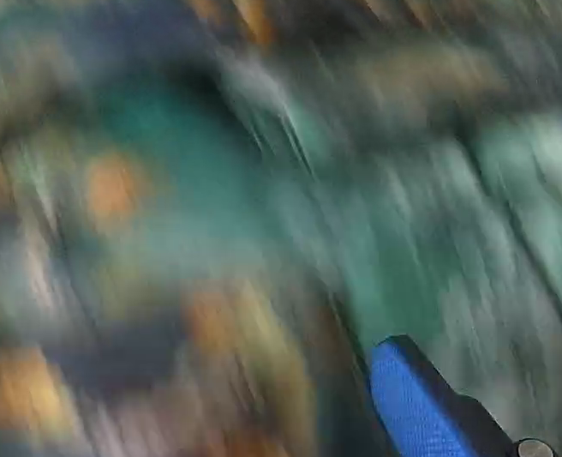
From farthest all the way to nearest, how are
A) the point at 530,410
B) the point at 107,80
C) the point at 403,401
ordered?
1. the point at 107,80
2. the point at 530,410
3. the point at 403,401

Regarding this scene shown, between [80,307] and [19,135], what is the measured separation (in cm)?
7.3

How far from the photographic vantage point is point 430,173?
205 mm

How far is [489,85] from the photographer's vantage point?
25.1 cm

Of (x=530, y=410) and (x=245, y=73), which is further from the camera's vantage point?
(x=245, y=73)

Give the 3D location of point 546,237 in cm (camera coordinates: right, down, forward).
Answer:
(11.3, 0.6, 20.3)

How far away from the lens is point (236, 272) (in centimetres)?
15.9

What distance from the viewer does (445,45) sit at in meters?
0.259

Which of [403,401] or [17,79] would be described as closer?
[403,401]

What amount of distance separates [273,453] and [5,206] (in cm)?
10.9

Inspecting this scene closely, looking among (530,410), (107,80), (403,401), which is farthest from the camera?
(107,80)

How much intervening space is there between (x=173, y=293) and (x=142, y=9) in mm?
138

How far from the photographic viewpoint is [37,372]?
12.3 centimetres

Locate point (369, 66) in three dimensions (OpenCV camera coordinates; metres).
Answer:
(0.042, -0.071, 0.229)

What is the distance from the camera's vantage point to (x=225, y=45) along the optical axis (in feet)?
0.708

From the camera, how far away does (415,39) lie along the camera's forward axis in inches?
9.93

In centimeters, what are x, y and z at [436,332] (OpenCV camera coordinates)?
(5.2, 3.4, 16.8)

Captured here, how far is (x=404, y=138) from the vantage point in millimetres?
211

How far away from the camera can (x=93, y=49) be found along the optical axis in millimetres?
198

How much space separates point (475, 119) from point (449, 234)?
7.1 centimetres

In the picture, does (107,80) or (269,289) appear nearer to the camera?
(269,289)

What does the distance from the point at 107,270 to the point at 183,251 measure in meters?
0.024

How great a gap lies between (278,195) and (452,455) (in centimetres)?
11.5
